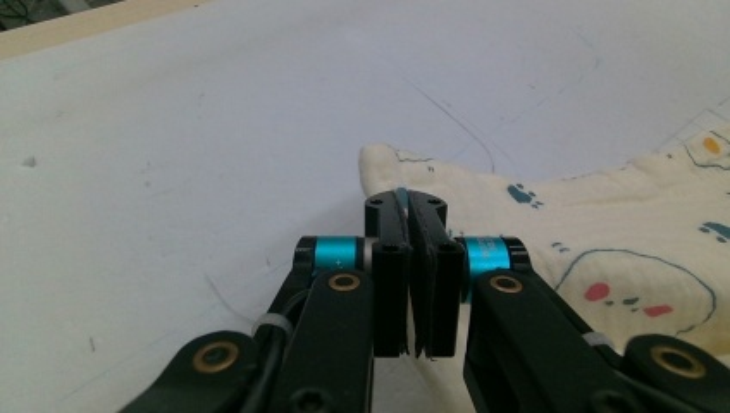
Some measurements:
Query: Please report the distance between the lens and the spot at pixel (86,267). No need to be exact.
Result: Maybe 6 in.
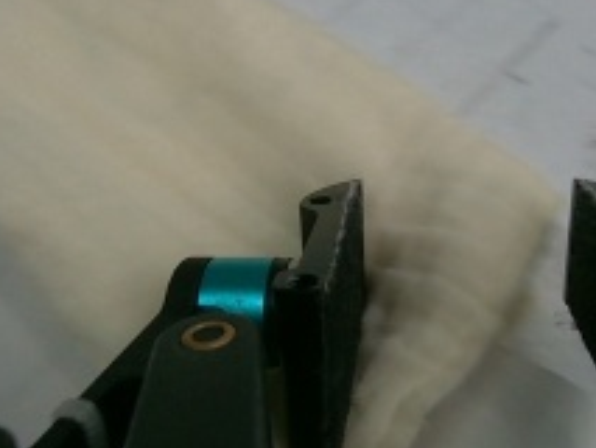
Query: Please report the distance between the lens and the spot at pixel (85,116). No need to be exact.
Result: Maybe 5 in.
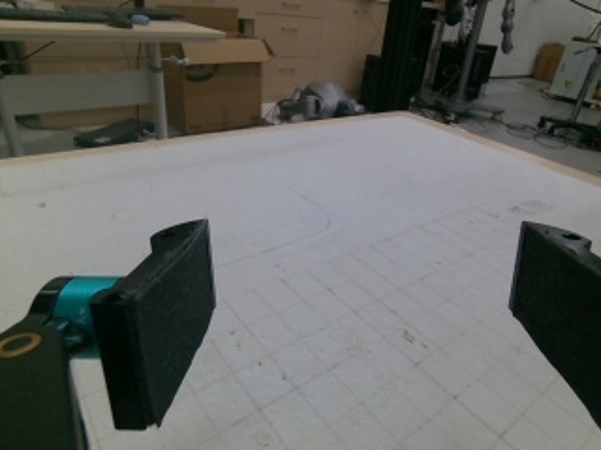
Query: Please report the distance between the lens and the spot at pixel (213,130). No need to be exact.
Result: Maybe 100 in.
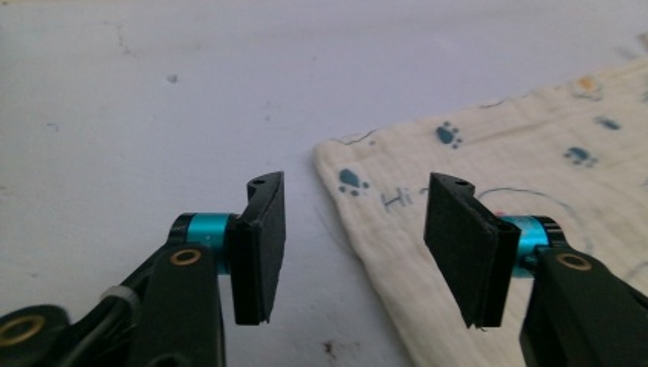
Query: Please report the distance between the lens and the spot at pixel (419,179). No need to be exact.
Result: Maybe 6 in.
